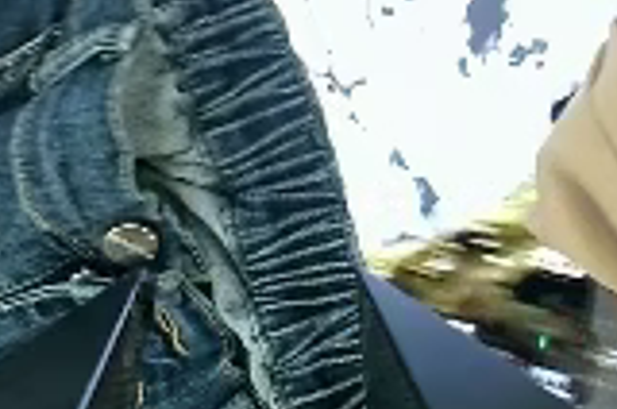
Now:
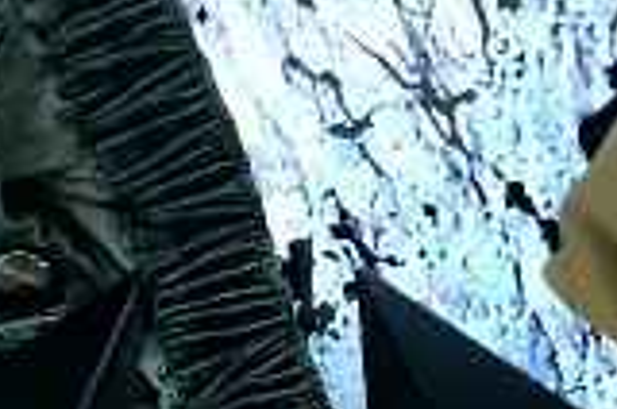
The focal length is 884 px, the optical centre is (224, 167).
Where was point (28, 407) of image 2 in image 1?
on the gripper
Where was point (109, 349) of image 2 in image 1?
on the gripper
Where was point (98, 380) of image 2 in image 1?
on the gripper
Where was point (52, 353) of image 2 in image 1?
on the gripper
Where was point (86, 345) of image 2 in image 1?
on the gripper
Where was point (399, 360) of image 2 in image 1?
on the gripper
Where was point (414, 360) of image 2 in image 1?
on the gripper
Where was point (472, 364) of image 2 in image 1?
on the gripper
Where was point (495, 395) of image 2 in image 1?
on the gripper
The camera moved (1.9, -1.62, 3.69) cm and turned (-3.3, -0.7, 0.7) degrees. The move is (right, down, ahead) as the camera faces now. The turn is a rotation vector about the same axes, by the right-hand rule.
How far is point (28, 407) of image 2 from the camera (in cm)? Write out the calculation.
Match in image 1: it moves with the camera, so can't triangulate
Depth by eye ≈ 13.1 cm
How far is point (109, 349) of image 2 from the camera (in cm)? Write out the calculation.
Match in image 1: it moves with the camera, so can't triangulate
Depth by eye ≈ 16.0 cm
